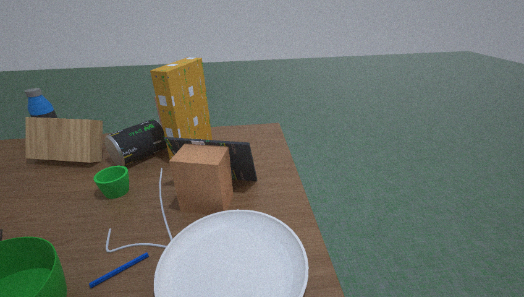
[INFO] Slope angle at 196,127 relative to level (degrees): 90 deg
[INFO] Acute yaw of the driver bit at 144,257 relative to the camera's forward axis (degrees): 51 deg
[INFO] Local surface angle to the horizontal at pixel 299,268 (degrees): 41 deg
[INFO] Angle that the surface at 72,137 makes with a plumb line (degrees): 27 deg
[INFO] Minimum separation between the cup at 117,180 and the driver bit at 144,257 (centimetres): 15.7 centimetres
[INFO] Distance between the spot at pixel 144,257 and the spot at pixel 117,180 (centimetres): 16.4 centimetres
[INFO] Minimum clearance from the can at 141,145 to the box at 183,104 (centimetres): 3.4 centimetres
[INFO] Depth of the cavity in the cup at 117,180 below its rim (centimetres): 3.8 centimetres
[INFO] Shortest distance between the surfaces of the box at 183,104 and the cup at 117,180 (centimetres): 8.9 centimetres
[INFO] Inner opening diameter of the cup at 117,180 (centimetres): 4.7 centimetres
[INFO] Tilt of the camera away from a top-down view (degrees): 61 deg
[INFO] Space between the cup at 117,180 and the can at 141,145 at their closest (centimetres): 3.7 centimetres
